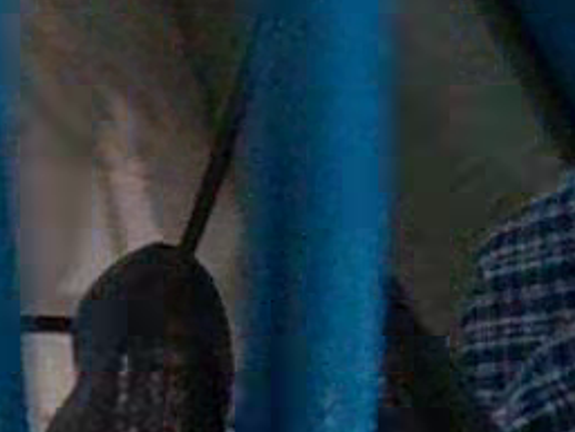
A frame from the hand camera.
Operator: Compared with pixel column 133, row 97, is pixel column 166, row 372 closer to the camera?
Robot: Yes.
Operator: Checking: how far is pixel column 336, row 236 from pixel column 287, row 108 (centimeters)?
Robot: Roughly 1.0 centimetres.
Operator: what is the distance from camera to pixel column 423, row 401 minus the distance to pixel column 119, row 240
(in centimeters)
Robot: Roughly -81.2 centimetres.
